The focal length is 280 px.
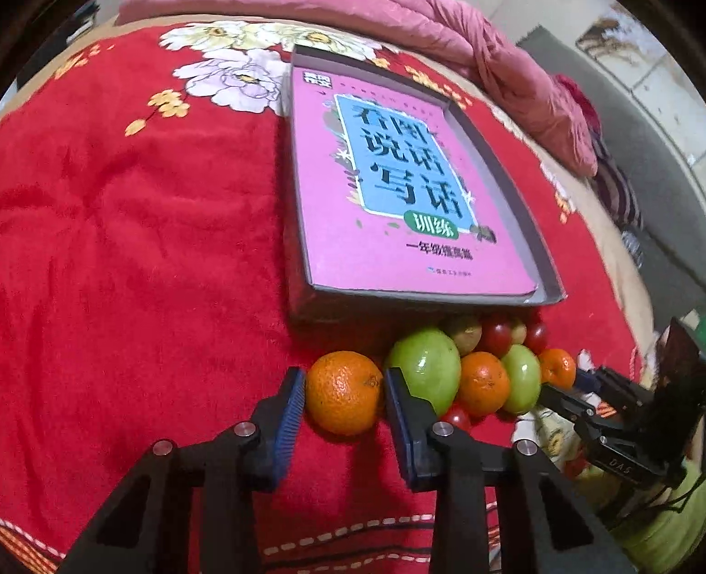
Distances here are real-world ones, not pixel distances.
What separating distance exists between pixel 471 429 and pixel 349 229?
0.150 m

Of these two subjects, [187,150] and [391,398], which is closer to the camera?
[391,398]

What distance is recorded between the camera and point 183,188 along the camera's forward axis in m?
0.138

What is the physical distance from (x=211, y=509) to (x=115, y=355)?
91mm

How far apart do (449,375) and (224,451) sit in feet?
0.359

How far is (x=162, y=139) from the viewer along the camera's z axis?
0.141 metres

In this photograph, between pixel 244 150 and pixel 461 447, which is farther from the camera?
pixel 244 150

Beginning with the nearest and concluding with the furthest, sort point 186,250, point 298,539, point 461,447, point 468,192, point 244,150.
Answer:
point 461,447
point 298,539
point 186,250
point 244,150
point 468,192

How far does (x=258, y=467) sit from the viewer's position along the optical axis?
0.197 ft

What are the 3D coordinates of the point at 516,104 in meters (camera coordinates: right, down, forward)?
(0.429, -0.486, 0.530)

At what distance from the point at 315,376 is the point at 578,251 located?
0.456 m

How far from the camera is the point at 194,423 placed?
95 millimetres

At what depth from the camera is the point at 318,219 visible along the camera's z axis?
0.164 metres

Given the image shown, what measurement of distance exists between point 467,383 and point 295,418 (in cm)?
10.4

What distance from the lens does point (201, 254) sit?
12.7 cm

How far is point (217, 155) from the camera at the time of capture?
15.6 cm

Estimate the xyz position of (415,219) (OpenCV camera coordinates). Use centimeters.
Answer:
(4.5, -4.9, 19.8)

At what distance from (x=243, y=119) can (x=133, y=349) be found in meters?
0.179

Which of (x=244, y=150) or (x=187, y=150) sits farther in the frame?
(x=244, y=150)

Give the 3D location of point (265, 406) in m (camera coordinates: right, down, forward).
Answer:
(-0.029, 0.040, 0.085)

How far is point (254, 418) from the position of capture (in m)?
0.078

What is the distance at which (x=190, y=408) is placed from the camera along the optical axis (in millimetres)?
97

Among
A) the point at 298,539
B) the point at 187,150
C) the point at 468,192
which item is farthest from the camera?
the point at 468,192
